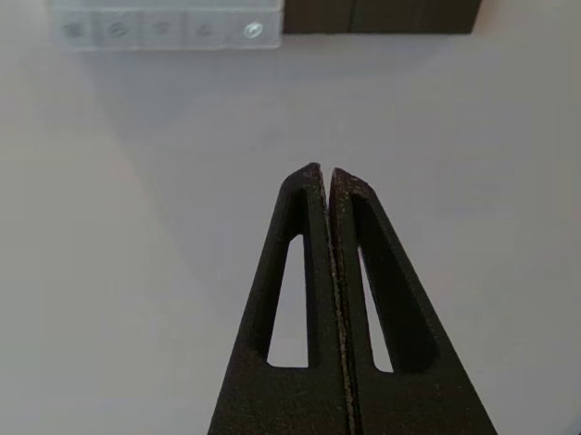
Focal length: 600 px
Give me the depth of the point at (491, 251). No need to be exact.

About 37 centimetres

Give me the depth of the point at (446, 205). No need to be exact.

About 34 centimetres

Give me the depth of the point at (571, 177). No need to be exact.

About 34 centimetres

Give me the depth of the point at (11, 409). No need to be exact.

About 37 centimetres

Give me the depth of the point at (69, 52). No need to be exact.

About 24 centimetres

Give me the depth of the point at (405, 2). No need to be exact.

About 23 centimetres

